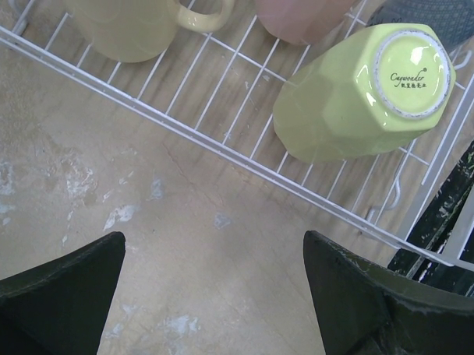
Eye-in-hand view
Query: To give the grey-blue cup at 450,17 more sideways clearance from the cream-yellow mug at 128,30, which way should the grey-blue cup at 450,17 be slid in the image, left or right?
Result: right
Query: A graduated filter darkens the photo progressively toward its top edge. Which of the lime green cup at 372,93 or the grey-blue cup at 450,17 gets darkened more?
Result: the grey-blue cup
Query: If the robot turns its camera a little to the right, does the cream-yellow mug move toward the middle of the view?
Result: no
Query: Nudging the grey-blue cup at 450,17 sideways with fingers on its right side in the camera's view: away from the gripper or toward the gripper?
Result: toward the gripper
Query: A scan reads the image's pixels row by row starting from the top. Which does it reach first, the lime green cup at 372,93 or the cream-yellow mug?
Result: the cream-yellow mug
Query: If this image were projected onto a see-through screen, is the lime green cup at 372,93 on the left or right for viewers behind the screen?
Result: left
